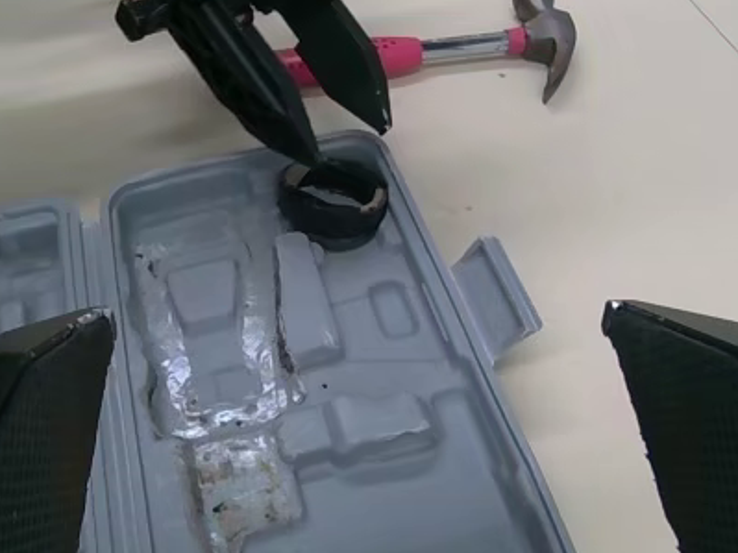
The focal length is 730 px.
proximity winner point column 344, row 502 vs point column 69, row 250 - point column 344, row 502
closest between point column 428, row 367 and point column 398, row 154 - point column 428, row 367
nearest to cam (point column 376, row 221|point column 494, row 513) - point column 494, row 513
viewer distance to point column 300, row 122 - 256 mm
